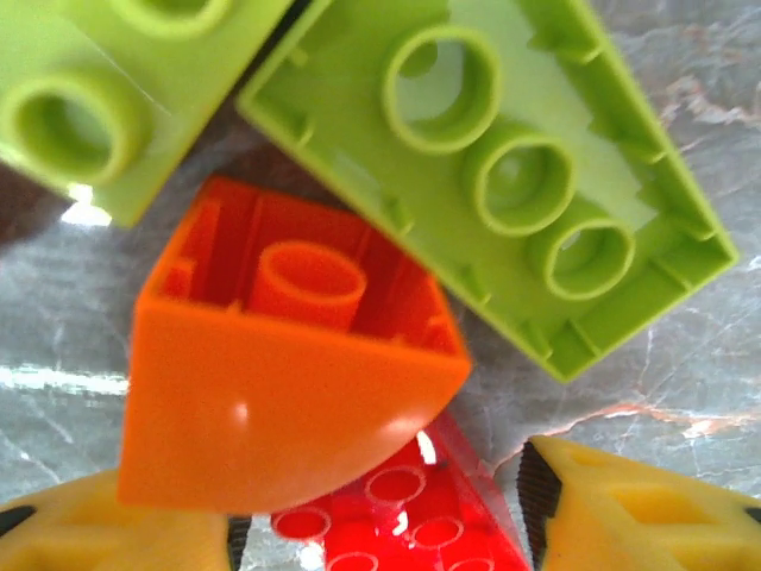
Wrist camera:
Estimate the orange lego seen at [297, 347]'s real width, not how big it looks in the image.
Roughly 3.1 centimeters.
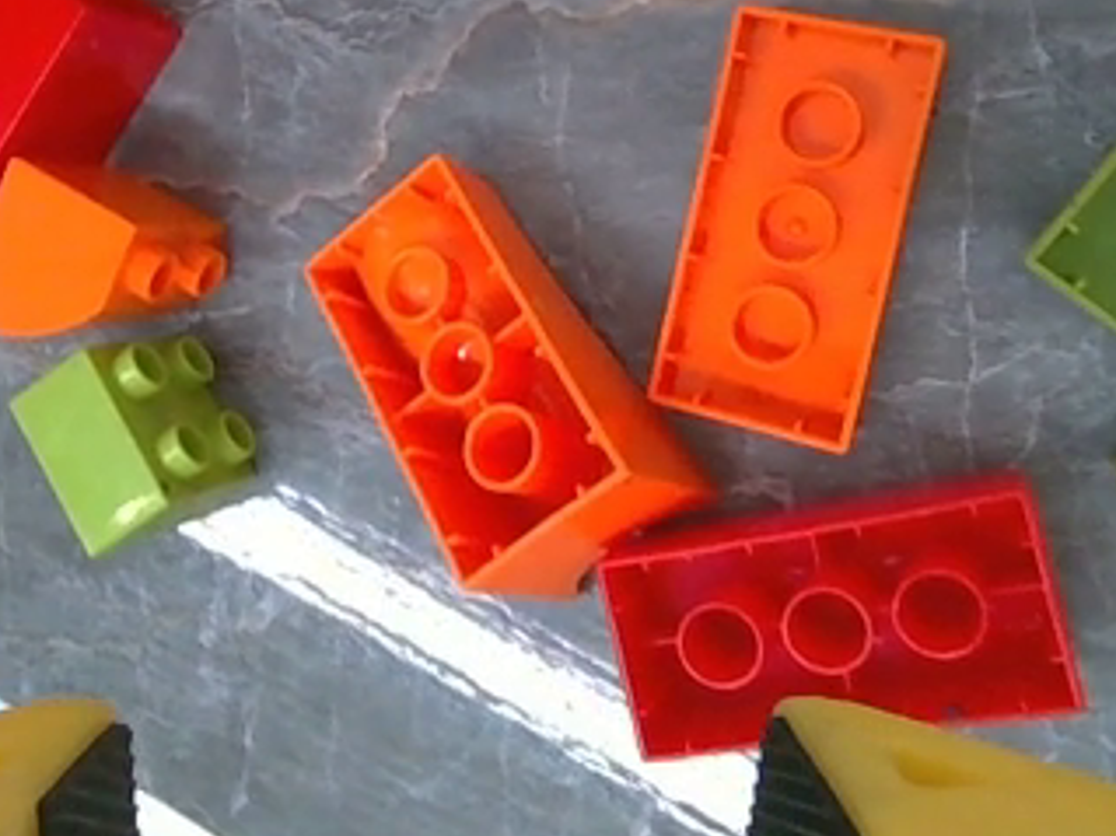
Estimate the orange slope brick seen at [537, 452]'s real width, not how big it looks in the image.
Roughly 3.7 centimeters.
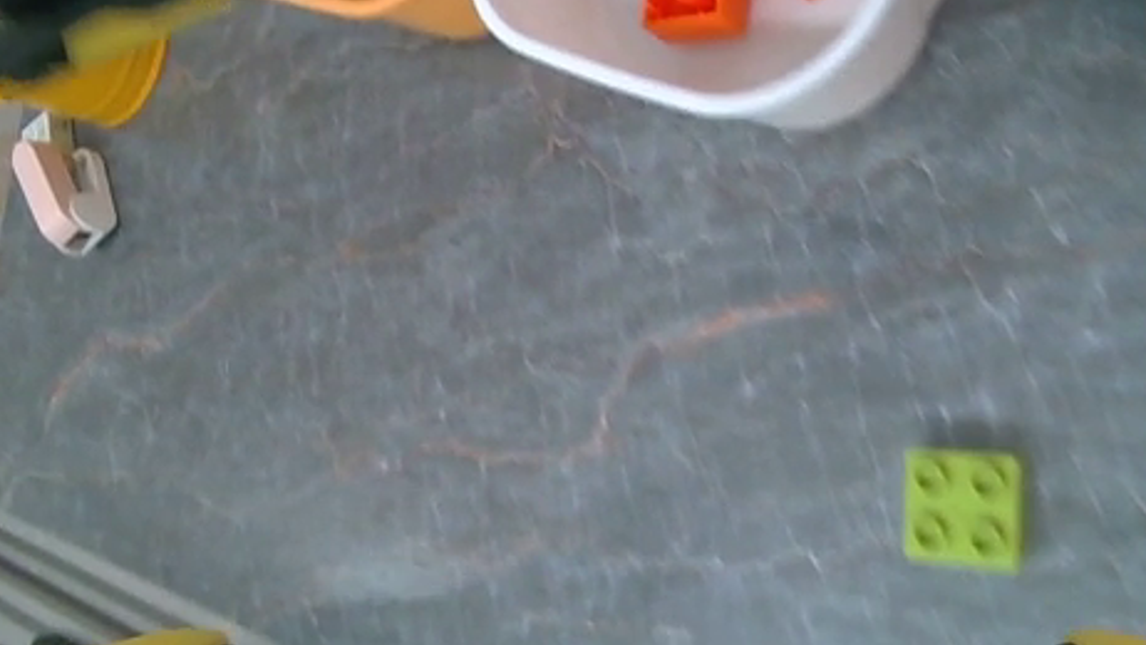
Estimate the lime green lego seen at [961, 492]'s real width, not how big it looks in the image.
Roughly 3.2 centimeters.
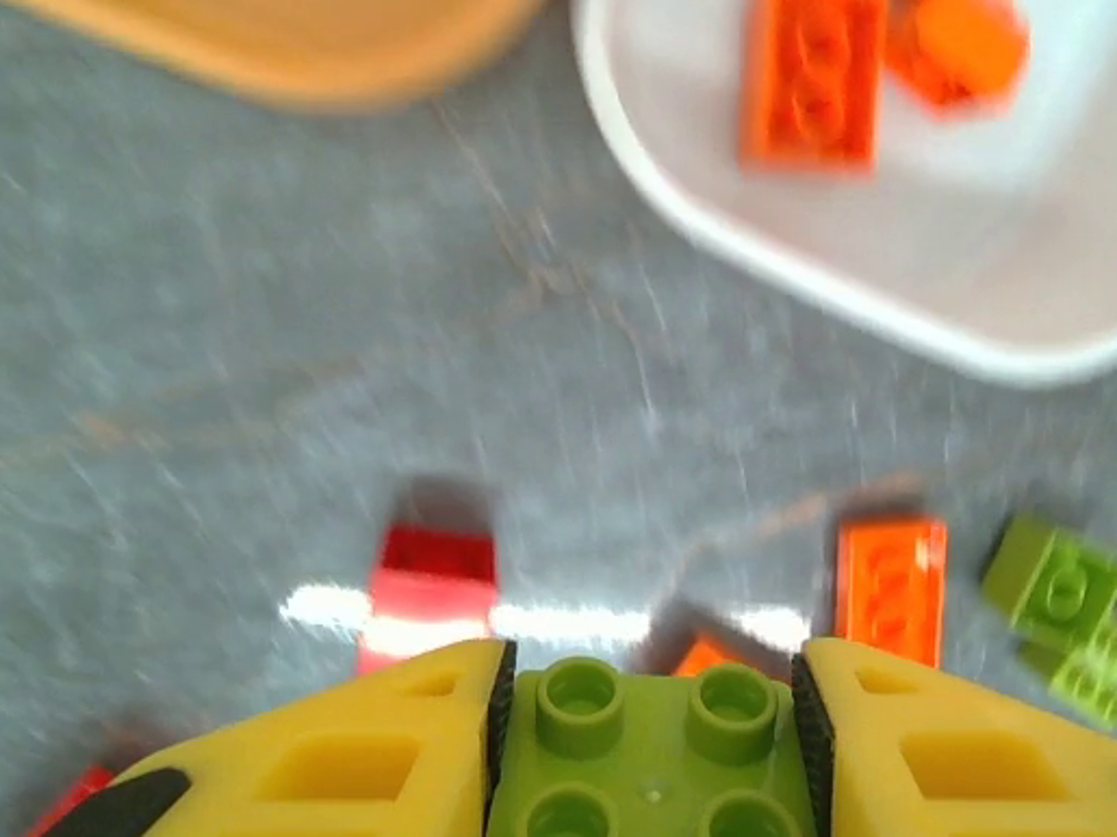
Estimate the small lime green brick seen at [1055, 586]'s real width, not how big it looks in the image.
Roughly 3.7 centimeters.
